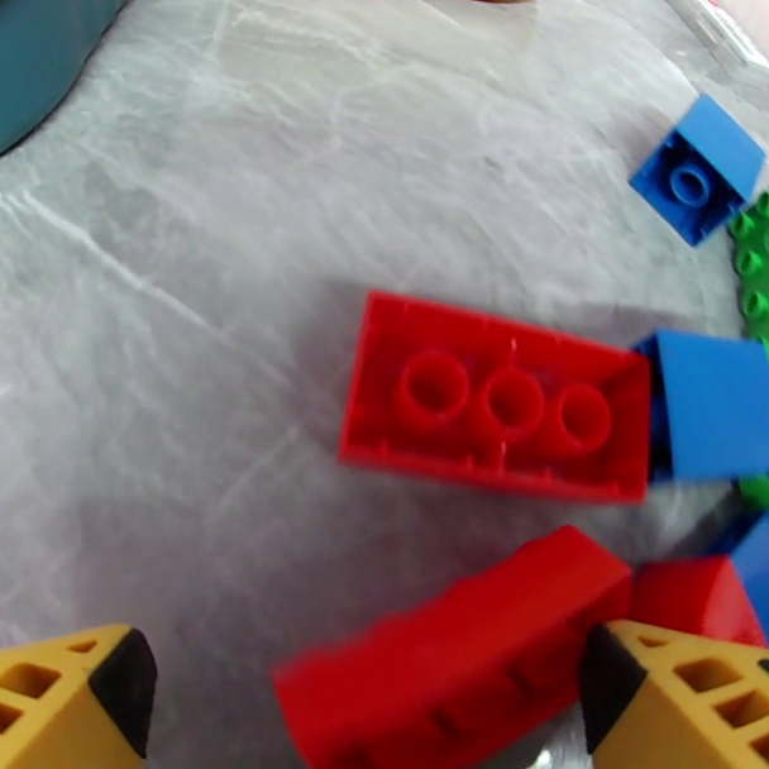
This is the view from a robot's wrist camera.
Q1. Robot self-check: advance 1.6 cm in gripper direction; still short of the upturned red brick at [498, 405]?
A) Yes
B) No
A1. A) Yes

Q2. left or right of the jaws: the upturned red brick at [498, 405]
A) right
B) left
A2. A) right

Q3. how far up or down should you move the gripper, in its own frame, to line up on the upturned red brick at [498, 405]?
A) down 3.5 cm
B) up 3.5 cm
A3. B) up 3.5 cm

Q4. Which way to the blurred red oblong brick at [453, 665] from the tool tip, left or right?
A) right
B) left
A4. A) right

